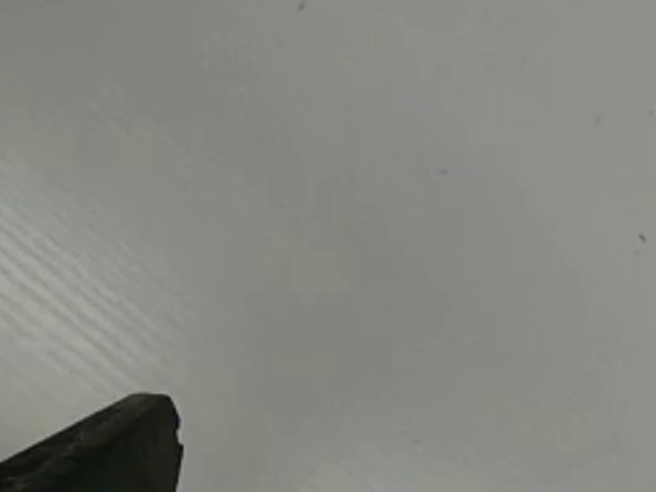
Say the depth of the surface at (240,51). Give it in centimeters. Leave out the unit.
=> 36.9
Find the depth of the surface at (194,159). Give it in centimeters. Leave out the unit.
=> 35.8
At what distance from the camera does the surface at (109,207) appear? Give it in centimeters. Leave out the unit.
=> 34.7
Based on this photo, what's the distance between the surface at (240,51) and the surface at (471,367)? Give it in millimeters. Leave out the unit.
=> 146
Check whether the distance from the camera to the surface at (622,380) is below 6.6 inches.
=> No
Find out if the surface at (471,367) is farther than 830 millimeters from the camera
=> No
